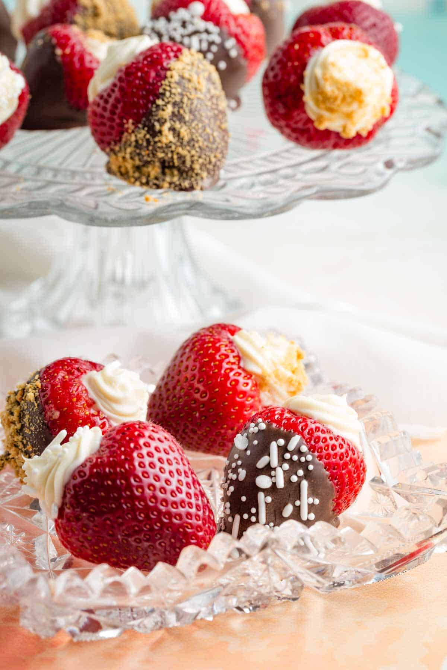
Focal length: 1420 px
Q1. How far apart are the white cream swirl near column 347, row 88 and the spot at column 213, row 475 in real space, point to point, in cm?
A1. About 11.7 cm

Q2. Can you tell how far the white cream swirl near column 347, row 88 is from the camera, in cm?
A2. About 37.4 cm

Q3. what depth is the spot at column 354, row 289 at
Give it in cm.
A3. About 48.5 cm

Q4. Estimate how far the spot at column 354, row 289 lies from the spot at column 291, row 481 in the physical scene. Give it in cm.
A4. About 21.3 cm

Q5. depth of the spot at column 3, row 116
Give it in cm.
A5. About 37.2 cm

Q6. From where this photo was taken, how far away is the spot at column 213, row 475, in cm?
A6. About 31.8 cm

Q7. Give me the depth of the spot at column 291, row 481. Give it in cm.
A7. About 27.9 cm

